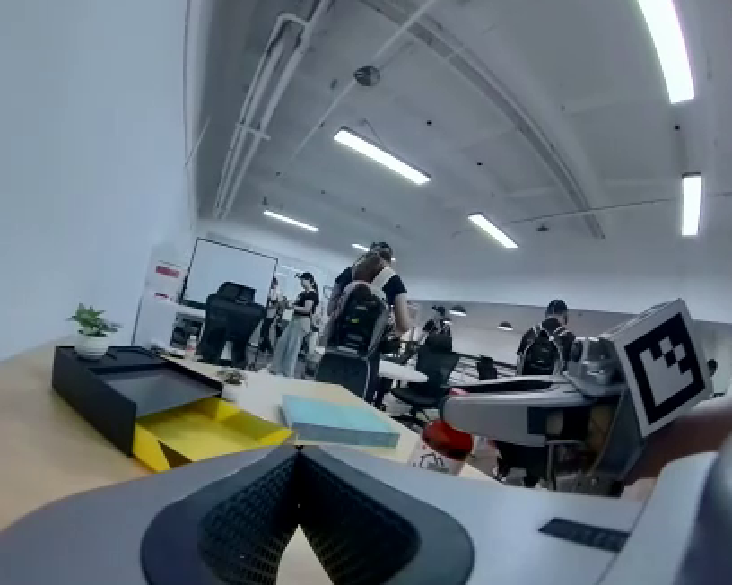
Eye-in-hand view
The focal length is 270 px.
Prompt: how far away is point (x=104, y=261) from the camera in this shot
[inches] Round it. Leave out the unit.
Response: 33

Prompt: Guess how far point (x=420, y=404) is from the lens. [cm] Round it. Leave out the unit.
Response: 280

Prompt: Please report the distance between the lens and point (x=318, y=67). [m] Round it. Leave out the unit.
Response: 2.60

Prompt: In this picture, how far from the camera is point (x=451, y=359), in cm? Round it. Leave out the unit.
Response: 336

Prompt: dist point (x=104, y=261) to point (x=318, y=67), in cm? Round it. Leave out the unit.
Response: 308

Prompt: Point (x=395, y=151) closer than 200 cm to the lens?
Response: No

